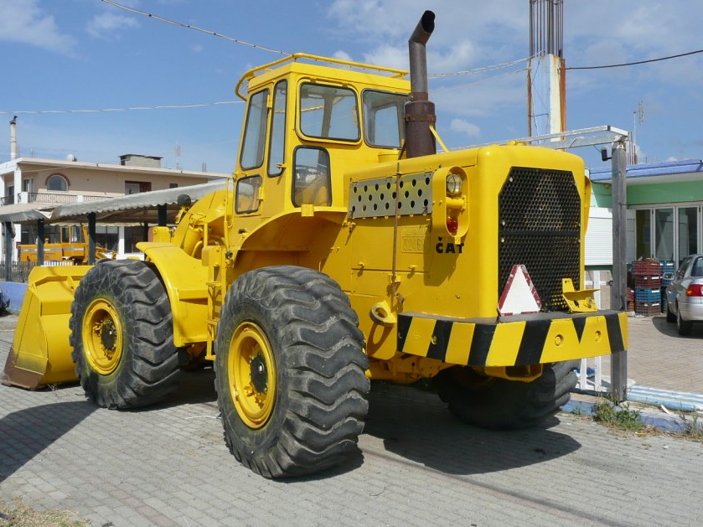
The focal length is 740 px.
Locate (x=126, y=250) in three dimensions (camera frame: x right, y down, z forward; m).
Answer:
(-12.60, -0.76, 41.50)

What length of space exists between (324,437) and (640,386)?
4.58 meters

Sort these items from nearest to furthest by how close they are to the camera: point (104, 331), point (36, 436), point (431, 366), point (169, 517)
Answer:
point (169, 517) → point (431, 366) → point (36, 436) → point (104, 331)

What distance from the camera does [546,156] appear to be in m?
5.31

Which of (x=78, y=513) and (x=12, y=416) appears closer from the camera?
(x=78, y=513)

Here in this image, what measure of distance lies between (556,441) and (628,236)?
14.5 metres

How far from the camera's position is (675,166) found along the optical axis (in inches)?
677

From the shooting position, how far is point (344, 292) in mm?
5745

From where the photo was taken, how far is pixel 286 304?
5145 millimetres

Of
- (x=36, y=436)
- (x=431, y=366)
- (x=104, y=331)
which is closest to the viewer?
(x=431, y=366)

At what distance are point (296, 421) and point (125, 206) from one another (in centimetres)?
1045

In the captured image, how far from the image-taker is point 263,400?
5622 millimetres

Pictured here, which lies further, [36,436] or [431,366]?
[36,436]

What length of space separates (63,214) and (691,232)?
15339 mm

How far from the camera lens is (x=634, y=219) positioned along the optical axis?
778 inches

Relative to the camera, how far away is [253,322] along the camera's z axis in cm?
552

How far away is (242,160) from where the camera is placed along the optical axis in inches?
270

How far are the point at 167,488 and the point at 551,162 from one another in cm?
356

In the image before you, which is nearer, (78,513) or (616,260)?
(78,513)

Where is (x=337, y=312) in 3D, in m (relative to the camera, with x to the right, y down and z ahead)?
(-0.10, 0.34, 5.13)

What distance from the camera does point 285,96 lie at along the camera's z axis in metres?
6.28

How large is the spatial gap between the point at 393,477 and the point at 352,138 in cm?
285

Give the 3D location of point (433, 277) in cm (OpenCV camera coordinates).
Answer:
(57, 10, 515)
